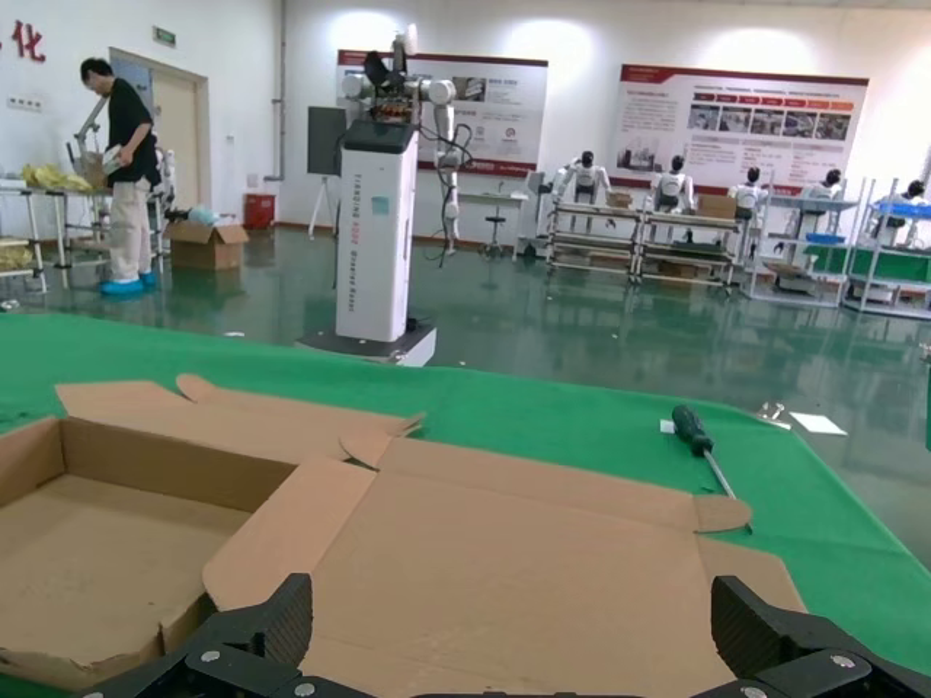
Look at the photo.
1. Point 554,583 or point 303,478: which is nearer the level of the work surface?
point 554,583
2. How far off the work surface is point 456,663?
39 mm
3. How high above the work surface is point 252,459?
44 mm
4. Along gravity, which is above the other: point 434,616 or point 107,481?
point 434,616
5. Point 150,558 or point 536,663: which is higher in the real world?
point 536,663
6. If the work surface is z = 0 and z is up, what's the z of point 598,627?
37 mm
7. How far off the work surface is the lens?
278 mm
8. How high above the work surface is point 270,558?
54 mm
